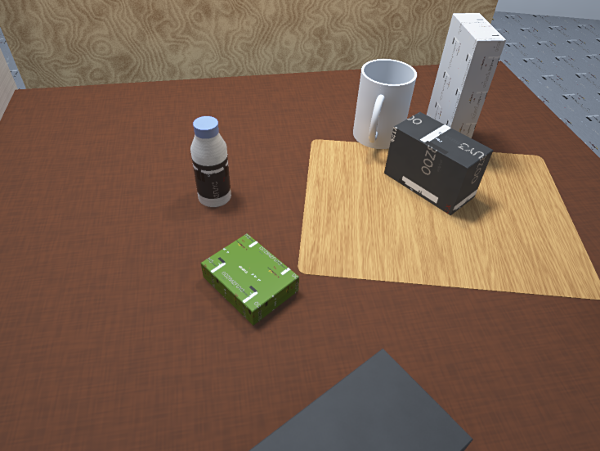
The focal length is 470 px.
<question>the depth at the point at (469,238)? Round it. Answer in a sentence.</question>
<answer>Measured from the camera, the point at (469,238) is 61 cm away.</answer>
<question>What is the distance between the camera and the mug at (382,101)? Round it. Answer in a sentence.</question>
<answer>The distance between the lens and the mug at (382,101) is 67 cm.</answer>
<question>If I'm looking through this camera, how far away is the box at (250,278)? Round it. Answer in a sentence.</question>
<answer>Along the camera's viewing axis, the box at (250,278) is 52 cm out.</answer>
<question>What is the depth value of the point at (227,132)? Round it. Answer in a sentence.</question>
<answer>The distance between the lens and the point at (227,132) is 77 cm.</answer>
<question>What's the depth of the point at (439,169) in this frame? Round it. Answer in a sentence.</question>
<answer>The camera's distance to the point at (439,169) comes out to 62 cm.</answer>
<question>Which is at a greater distance from the camera, the point at (395,142) or the point at (132,128)? Answer in a sentence.</question>
<answer>Given the point at (395,142) and the point at (132,128), the farther one from the lens is the point at (132,128).</answer>
<question>Kindly provide the distance between the box at (250,278) and the mug at (382,101). Round it. Answer in a sentence.</question>
<answer>A string stretched from the box at (250,278) to the mug at (382,101) would measure 33 cm.</answer>
<question>I need to know which is nearer the camera, the point at (525,290) or the point at (385,377). Answer in a sentence.</question>
<answer>Between the point at (525,290) and the point at (385,377), the one more in the foreground is the point at (385,377).</answer>
